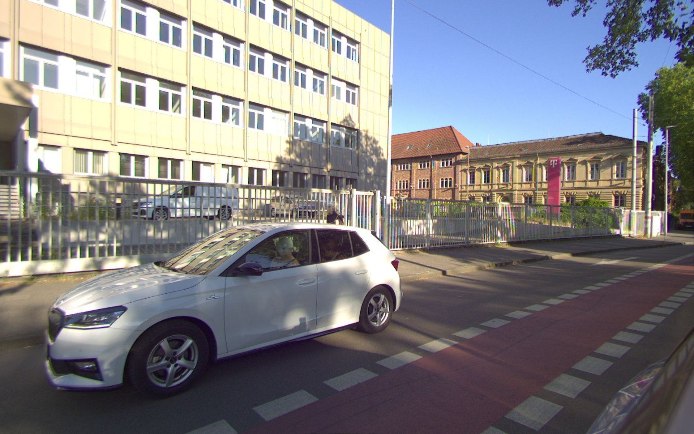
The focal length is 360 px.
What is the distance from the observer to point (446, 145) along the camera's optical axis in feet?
209

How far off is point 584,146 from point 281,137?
41308 millimetres

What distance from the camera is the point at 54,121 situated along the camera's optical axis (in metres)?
20.7

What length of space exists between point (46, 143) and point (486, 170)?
6154 cm

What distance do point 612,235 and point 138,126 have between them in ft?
105

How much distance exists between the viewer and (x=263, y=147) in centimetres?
3090

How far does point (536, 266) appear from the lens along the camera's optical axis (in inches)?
424

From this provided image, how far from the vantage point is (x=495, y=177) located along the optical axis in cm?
5700

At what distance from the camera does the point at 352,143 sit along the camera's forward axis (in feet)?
130

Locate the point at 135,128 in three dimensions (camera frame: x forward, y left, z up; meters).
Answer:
(23.80, 13.77, 5.35)

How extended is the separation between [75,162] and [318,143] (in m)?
19.5

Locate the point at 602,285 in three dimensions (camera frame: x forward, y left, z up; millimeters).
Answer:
(7766, -5617, -1518)

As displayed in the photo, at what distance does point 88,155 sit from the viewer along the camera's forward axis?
2220cm

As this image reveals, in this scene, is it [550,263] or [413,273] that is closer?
[413,273]

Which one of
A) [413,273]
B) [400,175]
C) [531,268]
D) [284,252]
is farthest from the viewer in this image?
[400,175]

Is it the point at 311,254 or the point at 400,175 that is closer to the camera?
the point at 311,254

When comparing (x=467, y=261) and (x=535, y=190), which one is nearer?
(x=467, y=261)

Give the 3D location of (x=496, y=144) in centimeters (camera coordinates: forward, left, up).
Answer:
(6136, -2636, 1128)

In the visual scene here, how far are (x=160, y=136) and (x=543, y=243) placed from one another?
24.4 metres

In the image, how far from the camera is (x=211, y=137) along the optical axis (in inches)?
1085

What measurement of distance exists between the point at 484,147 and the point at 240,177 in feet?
153

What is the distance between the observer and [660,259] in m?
12.7

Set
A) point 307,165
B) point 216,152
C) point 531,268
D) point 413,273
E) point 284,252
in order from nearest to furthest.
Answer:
point 284,252 < point 413,273 < point 531,268 < point 216,152 < point 307,165
